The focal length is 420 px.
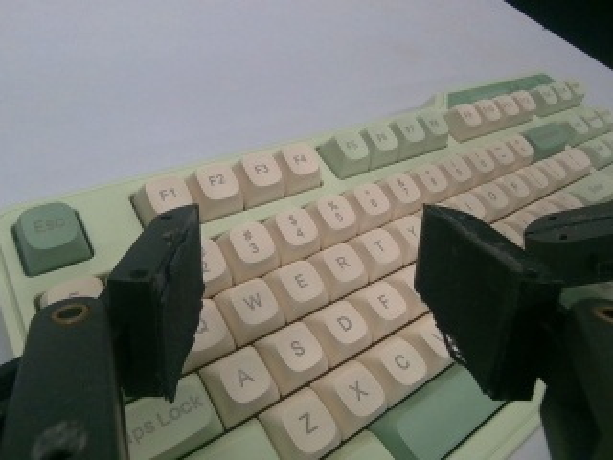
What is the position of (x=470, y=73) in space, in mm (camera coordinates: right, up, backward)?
(136, 132, -362)

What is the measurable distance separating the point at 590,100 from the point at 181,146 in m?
0.376

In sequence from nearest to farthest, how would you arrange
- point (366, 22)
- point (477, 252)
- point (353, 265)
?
point (477, 252), point (353, 265), point (366, 22)

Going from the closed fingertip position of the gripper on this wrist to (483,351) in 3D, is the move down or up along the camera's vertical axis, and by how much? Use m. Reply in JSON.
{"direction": "down", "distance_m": 0.018}

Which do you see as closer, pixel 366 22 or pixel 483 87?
pixel 483 87

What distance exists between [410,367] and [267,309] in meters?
0.048

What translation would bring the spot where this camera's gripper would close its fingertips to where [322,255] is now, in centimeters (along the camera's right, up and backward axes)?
(0.6, -0.7, -3.7)

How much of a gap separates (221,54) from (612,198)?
24.5 centimetres

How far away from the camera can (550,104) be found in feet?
0.893

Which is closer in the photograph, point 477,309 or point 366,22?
point 477,309

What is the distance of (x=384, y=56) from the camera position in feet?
1.107

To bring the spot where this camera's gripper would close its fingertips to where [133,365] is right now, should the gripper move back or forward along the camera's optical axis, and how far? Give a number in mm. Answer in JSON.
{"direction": "back", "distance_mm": 44}

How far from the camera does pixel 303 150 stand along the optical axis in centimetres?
17.2

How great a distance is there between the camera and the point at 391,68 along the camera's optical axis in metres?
0.329

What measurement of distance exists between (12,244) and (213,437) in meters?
0.083

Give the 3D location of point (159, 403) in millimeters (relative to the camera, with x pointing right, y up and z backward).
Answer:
(-38, -45, -104)

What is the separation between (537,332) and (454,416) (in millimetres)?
80

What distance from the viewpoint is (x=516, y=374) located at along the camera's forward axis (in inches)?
2.65

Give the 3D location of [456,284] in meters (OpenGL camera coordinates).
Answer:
(0.027, -0.010, -0.078)

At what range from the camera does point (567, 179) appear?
23.6cm

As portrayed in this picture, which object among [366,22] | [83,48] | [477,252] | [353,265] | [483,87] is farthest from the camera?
[366,22]

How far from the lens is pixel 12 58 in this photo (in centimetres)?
21.3

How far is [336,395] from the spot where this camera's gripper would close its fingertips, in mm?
47

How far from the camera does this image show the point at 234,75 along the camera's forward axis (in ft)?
0.863

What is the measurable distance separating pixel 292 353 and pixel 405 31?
0.347 meters

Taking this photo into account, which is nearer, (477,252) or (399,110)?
(477,252)

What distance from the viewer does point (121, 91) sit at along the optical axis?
0.731 feet
